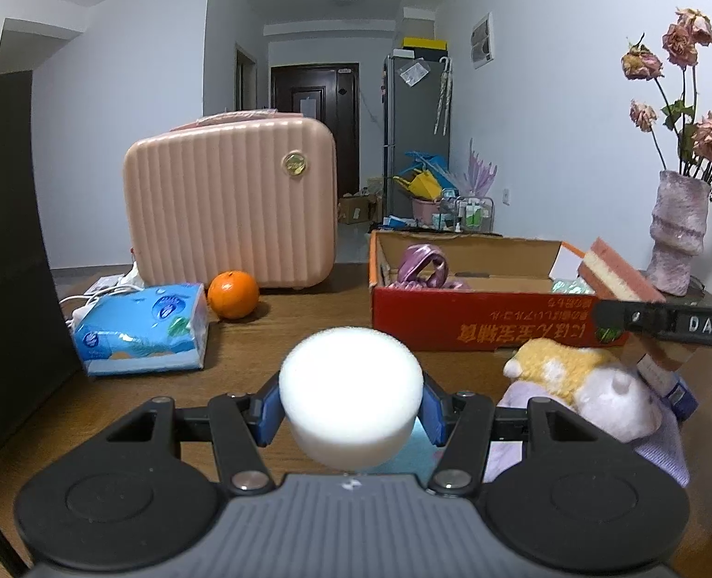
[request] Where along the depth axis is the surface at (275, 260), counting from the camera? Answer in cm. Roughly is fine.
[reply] around 45 cm
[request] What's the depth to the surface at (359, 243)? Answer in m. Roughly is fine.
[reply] around 3.43 m
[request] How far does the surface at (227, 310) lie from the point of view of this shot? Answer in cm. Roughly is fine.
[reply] around 39 cm
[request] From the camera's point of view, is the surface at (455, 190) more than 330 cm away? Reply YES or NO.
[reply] NO
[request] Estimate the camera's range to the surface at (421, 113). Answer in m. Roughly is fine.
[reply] around 2.67 m
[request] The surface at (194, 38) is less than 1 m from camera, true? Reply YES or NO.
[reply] NO
